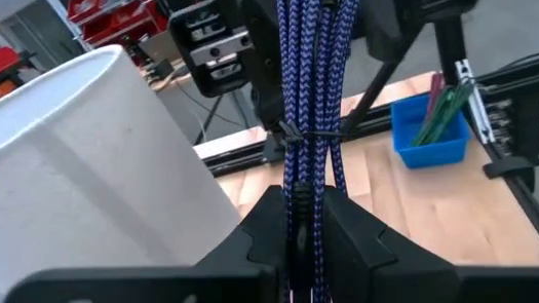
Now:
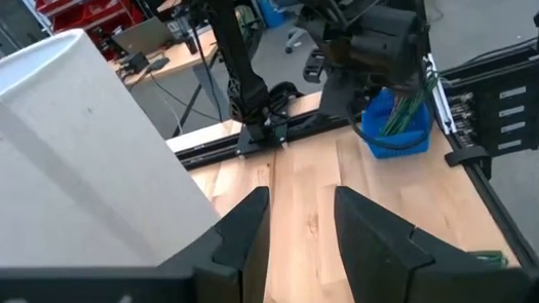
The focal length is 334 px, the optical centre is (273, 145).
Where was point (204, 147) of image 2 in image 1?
[230, 154]
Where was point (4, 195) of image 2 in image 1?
[46, 218]
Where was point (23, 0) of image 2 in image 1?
[56, 11]
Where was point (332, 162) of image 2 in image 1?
[361, 172]
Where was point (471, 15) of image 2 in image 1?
[502, 16]
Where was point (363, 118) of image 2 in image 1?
[394, 126]
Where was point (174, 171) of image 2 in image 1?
[209, 187]
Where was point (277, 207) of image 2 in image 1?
hidden
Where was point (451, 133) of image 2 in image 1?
[489, 142]
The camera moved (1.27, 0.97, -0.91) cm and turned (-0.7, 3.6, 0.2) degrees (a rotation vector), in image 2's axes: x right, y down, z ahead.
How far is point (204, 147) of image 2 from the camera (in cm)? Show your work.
Same point in image 1: (230, 154)
Lens distortion: small
Without the rotation = (230, 154) rotated by (0.7, -3.6, -0.2) degrees = (209, 150)
Disparity in x = 209 - 204 = 5 px, too small to triangulate
Depth ≈ 86.9 cm
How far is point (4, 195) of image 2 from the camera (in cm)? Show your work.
Same point in image 1: (46, 218)
Lens distortion: small
Without the rotation = (46, 218) rotated by (0.7, -3.6, -0.2) degrees = (15, 218)
Disparity in y = 218 - 195 = 23 px
Pixels from centre = 218 - 145 = 73 px
Depth = (focal length × move down - pixels from centre × move ahead) / disparity = (334 × 0.97 - 73 × (-0.91)) / 23 = (323.98 - (-66.43)) / 23 = 390.41 / 23 = 17.0 cm
